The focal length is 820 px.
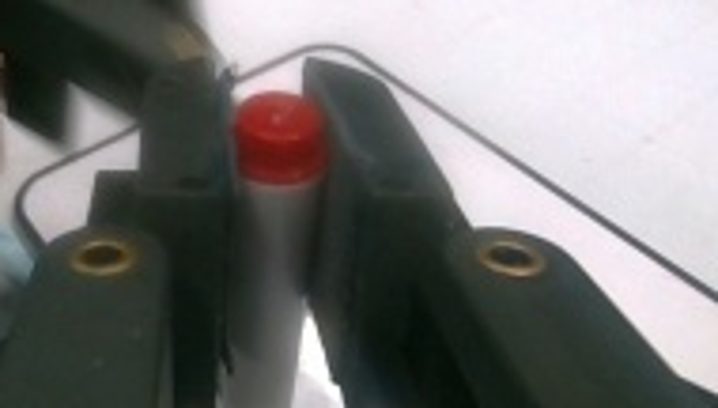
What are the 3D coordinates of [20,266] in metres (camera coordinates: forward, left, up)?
(0.266, 0.114, -0.022)

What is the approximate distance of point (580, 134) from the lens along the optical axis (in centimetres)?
33.4

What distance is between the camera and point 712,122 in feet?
1.128

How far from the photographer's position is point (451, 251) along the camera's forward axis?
7.6 centimetres

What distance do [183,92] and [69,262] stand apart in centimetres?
3.5

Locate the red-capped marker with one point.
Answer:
[262,296]

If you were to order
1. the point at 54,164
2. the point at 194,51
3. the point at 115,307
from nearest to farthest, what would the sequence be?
the point at 115,307
the point at 194,51
the point at 54,164

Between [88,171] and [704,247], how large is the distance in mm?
211

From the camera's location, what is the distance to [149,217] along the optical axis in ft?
0.254

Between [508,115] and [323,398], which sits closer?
[323,398]

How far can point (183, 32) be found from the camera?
15.0 cm

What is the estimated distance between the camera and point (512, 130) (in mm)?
333

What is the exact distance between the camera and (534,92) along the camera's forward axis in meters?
0.350

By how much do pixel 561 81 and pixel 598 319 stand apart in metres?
0.300

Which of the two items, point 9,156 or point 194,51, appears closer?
point 194,51

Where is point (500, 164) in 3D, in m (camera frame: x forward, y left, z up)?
(0.314, -0.049, 0.015)

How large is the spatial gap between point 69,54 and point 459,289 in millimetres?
109

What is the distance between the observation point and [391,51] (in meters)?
0.363
